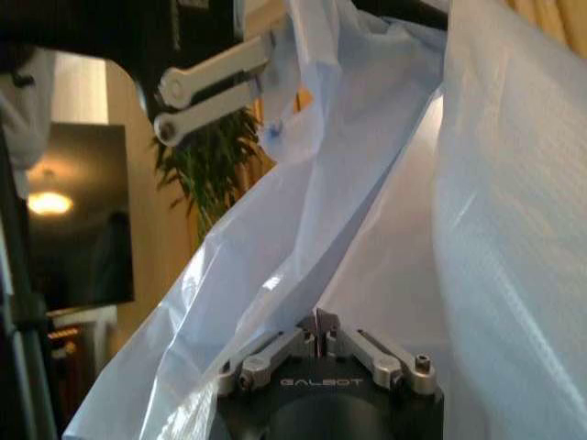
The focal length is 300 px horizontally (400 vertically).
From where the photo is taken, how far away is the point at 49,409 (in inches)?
13.95

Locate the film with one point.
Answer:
(385, 228)

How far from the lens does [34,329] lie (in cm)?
37.3

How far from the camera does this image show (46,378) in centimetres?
36.4
